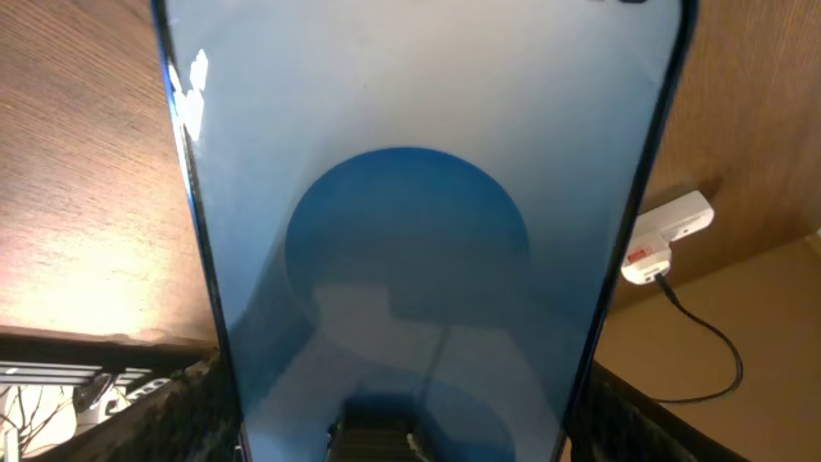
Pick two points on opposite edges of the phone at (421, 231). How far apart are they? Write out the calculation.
Actual size ≈ 7.1 cm
Edge pixels: (196, 231), (629, 231)
Size in pixels = 629 − 196 = 433 px
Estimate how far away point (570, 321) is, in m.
0.075
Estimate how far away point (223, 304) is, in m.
0.076
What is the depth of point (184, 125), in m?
0.062
